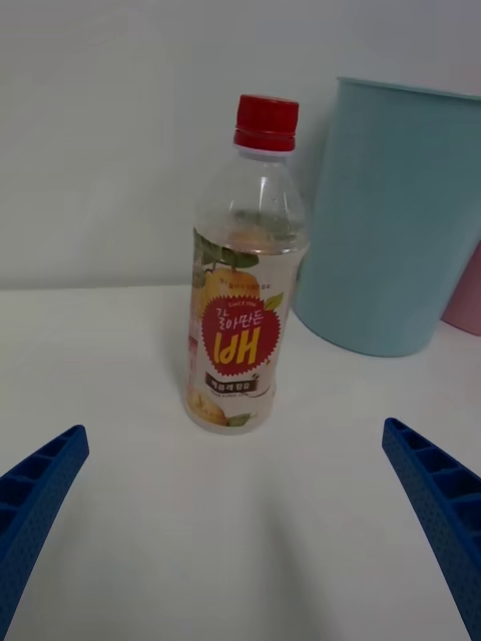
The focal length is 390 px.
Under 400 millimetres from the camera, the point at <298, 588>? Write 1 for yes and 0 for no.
1
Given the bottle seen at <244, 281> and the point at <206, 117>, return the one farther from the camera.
The point at <206, 117>.
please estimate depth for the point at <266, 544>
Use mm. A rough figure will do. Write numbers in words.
Two hundred thirteen millimetres.
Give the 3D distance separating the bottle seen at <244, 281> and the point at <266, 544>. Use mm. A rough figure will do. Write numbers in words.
One hundred forty-four millimetres.
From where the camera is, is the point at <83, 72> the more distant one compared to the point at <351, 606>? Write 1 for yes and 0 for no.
1
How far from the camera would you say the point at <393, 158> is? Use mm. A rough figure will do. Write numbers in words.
Two hundred ninety-four millimetres.
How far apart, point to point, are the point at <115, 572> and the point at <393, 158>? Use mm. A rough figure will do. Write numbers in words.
Three hundred twenty millimetres.
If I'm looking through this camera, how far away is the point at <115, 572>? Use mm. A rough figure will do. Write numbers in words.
One hundred ninety-three millimetres.
